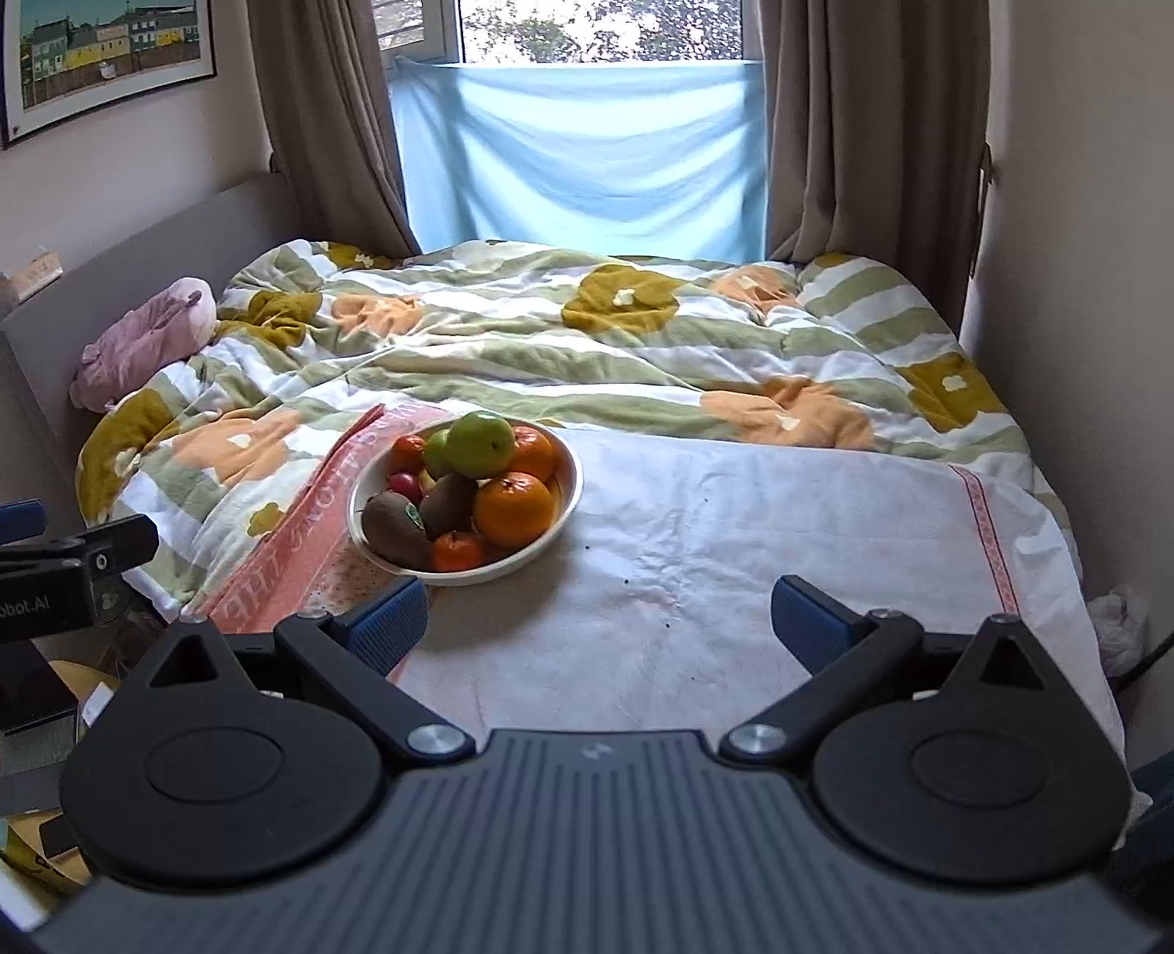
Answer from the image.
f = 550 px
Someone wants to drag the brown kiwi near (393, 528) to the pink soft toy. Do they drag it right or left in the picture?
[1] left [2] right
1

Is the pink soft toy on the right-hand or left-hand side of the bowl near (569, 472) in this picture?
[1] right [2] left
2

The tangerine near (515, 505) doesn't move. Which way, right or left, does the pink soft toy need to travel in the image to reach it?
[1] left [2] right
2

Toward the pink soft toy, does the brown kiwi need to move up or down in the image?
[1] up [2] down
1

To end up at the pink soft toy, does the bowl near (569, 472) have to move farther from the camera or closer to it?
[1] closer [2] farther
2

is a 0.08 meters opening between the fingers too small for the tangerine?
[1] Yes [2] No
2

